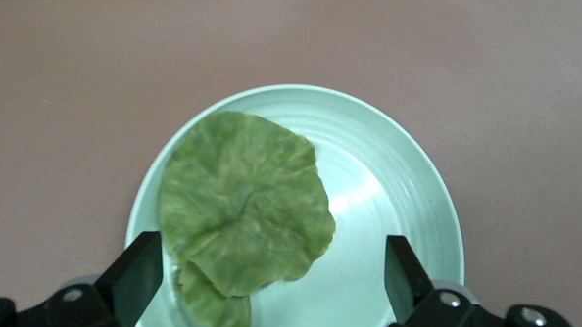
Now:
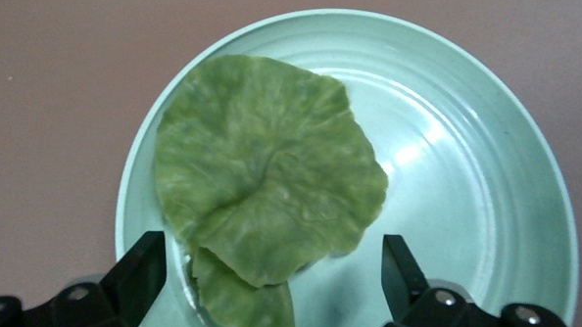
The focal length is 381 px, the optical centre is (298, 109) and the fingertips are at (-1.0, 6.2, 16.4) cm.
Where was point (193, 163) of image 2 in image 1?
[189, 194]
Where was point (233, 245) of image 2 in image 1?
[214, 262]
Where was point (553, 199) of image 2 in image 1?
[453, 255]
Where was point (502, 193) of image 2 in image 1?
[420, 246]
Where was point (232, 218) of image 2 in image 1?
[215, 242]
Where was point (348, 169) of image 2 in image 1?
[307, 214]
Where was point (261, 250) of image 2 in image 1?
[233, 268]
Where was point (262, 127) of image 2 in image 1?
[245, 171]
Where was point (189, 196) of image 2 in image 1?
[184, 220]
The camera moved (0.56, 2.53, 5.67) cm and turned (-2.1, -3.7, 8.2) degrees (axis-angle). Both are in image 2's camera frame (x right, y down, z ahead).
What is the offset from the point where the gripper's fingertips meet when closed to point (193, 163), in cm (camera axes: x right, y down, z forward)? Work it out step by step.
Match in image 1: (189, 194)
Lens distortion: small
Corrected for the turn = (189, 194) rotated by (2.1, 3.7, -8.2) degrees = (228, 191)
Parallax in x = 228 - 193 = 35 px
Pixels from centre = 228 - 298 = -70 px
Depth = (focal length × move right - pixels from centre × move ahead) / parallax = (381 × 0.56 - (-70) × 5.67) / 35 = (213.36 - (-396.9)) / 35 = 610.26 / 35 = 17.4 cm
Right of the camera = (x - centre x) × depth / focal length = (193 - 298) × 17.4 / 381 = -4.8 cm
Down from the camera = (y - centre y) × depth / focal length = (163 - 109) × 17.4 / 381 = 2.5 cm
Offset = (right, down, depth) - fingertips = (-4.8, 2.5, 17.4) - (-1.0, 6.2, 16.4) = (-3.8, -3.7, 1.0) cm
If I closed now, would that point be between the fingertips? no
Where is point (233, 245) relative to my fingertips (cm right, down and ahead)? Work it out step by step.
Match in image 1: (214, 262)
Lens distortion: small
Corrected for the turn = (214, 262) rotated by (2.1, 3.7, -8.2) degrees = (261, 253)
Parallax in x = 261 - 233 = 28 px
Pixels from centre = 261 - 298 = -37 px
Depth = (focal length × move right - pixels from centre × move ahead) / parallax = (381 × 0.56 - (-37) × 5.67) / 28 = (213.36 - (-209.79)) / 28 = 423.15 / 28 = 15.1 cm
Right of the camera = (x - centre x) × depth / focal length = (233 - 298) × 15.1 / 381 = -2.6 cm
Down from the camera = (y - centre y) × depth / focal length = (245 - 109) × 15.1 / 381 = 5.4 cm
Offset = (right, down, depth) - fingertips = (-2.6, 5.4, 15.1) - (-1.0, 6.2, 16.4) = (-1.6, -0.8, -1.3) cm
If I closed now, would that point be between the fingertips? yes
